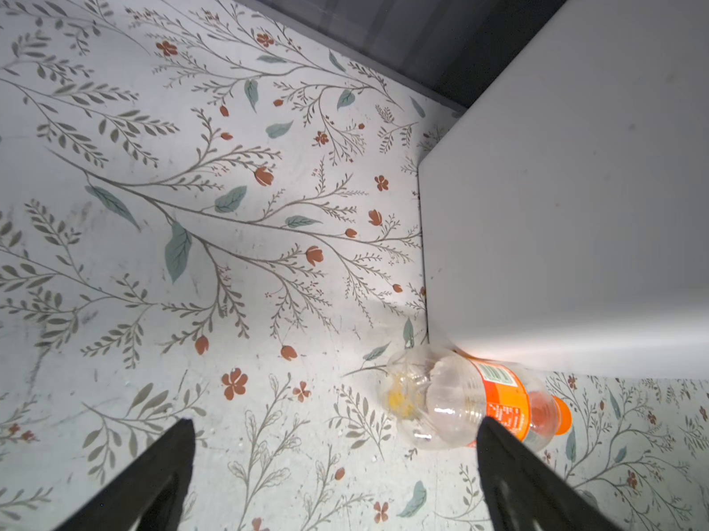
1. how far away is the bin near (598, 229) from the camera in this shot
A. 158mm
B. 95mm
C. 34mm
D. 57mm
A
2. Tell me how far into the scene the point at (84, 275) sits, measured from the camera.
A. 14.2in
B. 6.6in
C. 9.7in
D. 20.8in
B
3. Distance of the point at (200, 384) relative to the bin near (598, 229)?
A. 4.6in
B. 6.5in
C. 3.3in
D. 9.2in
D
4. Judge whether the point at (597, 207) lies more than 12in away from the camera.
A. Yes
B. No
B
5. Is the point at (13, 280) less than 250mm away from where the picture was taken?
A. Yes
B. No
A
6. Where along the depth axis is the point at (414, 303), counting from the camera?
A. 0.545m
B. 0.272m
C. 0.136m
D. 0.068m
B
